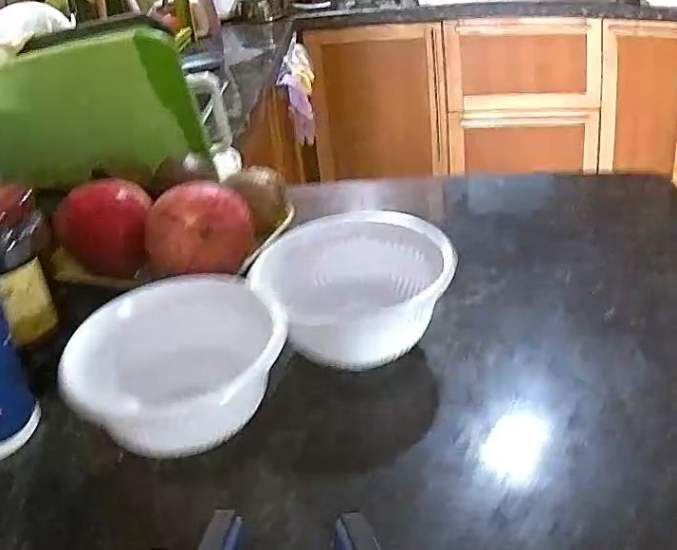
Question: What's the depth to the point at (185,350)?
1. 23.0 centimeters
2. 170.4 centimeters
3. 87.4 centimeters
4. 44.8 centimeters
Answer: 4

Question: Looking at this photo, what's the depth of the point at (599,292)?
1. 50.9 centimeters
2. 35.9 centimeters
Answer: 1

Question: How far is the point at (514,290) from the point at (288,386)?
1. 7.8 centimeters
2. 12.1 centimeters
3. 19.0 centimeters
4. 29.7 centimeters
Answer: 3

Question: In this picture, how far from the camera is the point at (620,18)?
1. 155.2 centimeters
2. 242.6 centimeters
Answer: 2

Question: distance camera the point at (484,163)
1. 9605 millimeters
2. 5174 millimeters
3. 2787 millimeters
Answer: 3

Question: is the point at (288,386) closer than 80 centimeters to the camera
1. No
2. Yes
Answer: 2

